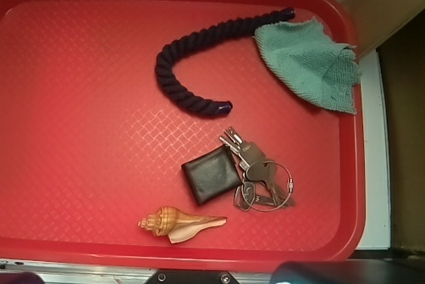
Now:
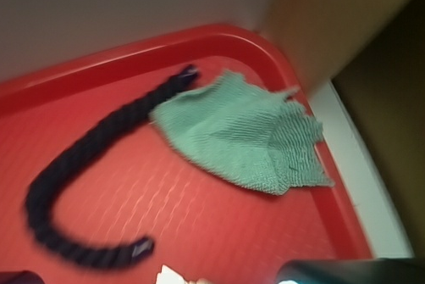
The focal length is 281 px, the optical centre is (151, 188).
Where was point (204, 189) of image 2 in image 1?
[272, 89]
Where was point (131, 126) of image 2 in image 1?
[240, 33]
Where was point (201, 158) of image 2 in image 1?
[278, 67]
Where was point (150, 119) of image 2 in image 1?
[254, 34]
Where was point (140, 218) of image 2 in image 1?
[226, 91]
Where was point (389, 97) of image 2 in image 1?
[410, 74]
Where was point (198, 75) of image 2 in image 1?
[293, 16]
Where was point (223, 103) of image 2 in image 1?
[304, 39]
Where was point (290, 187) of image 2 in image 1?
[327, 109]
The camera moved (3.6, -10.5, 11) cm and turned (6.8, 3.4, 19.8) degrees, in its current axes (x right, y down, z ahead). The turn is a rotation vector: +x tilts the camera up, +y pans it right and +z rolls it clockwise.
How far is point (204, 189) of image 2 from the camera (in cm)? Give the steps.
Same point in image 1: (272, 89)
Lens distortion: small
With the camera's turn undone = (272, 89) rotated by (-6.8, -3.4, -19.8) degrees = (216, 96)
Shift in y = 96 - 189 = -93 px
Pixels from centre = 96 - 188 = -92 px
Depth = (focal length * move down - pixels from centre * move ahead) / shift = (281 * (-10.5) - (-92) * 11) / (-93) = (-2950.5 - (-1012)) / (-93) = -1938.5 / (-93) = 20.8 cm
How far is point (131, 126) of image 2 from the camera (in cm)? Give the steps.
Same point in image 1: (240, 33)
Lens distortion: too large to triangulate
Depth ~ 20.4 cm
